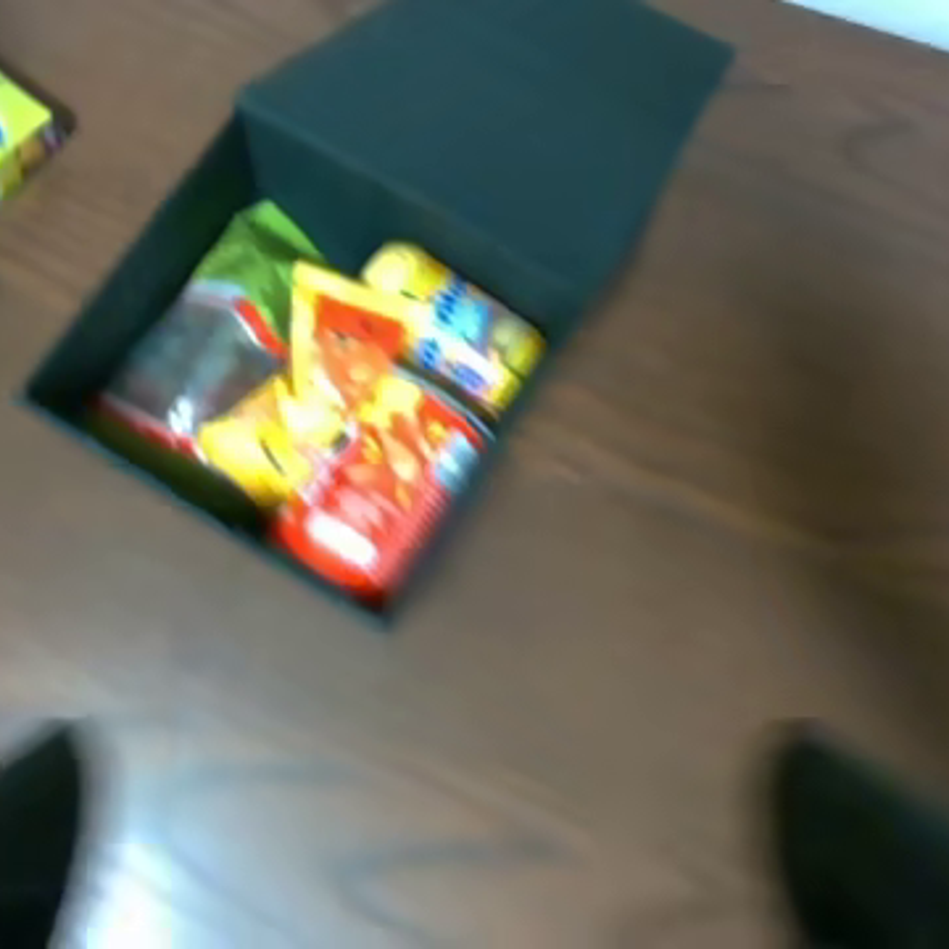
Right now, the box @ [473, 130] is 421 millimeters from the gripper tips.
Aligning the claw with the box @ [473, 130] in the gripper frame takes 27 millimeters to the right and 47 millimeters up.
